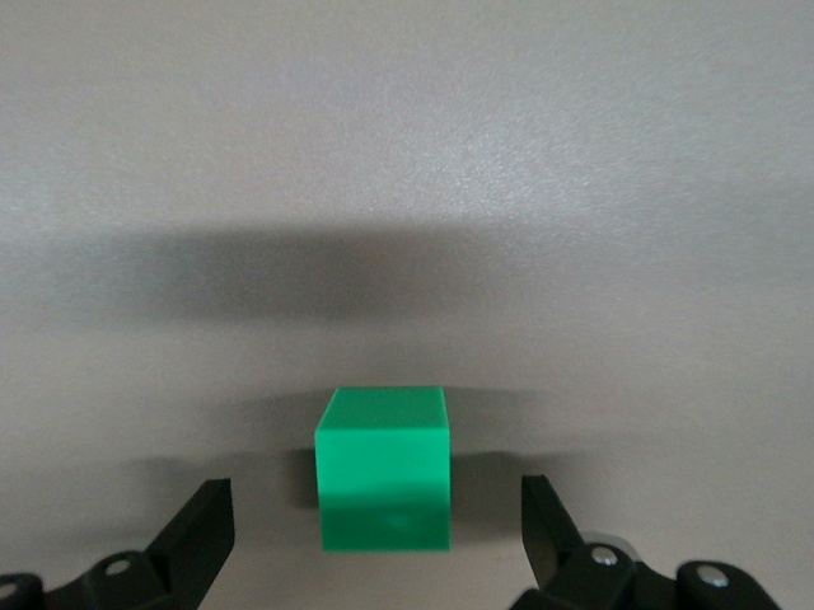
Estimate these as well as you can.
(1) In the gripper's camera frame: up or down to point at the green cube?
Solution: Up.
(2) please estimate depth for the green cube
In cm, please.
Solution: About 12.9 cm.
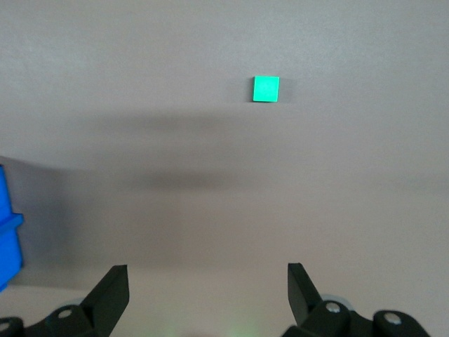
(3) In the gripper's camera frame: up or down to point at the green cube?
Solution: Up.
(4) please estimate depth for the green cube
In cm, please.
Solution: About 39.9 cm.
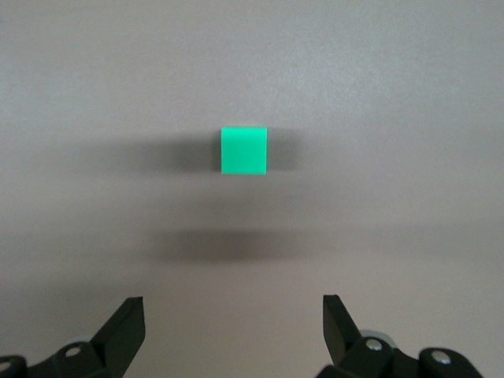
(5) In the gripper's camera frame: up or down to point at the green cube?
Solution: Up.
(6) please estimate depth for the green cube
In cm, please.
Solution: About 24.1 cm.
